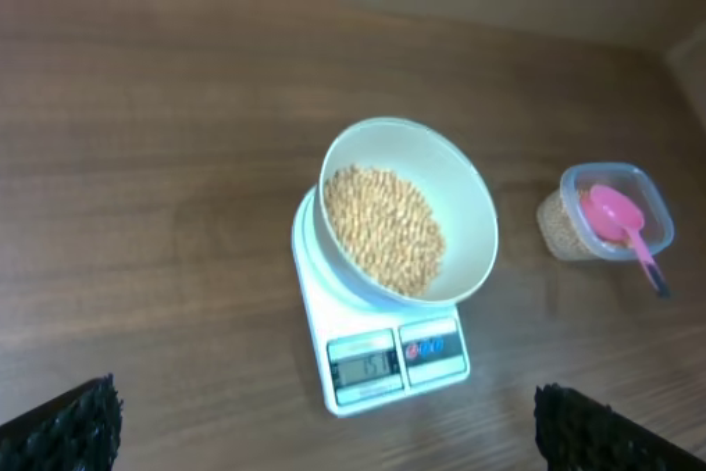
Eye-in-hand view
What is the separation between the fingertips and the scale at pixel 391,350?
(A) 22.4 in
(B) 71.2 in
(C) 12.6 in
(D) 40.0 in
C
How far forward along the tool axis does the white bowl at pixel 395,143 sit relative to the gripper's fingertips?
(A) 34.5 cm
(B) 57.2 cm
A
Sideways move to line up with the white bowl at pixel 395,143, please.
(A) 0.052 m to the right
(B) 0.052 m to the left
A
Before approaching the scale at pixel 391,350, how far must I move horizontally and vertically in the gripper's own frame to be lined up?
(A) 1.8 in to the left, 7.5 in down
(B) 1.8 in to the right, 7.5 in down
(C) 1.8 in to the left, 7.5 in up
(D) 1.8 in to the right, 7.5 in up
B
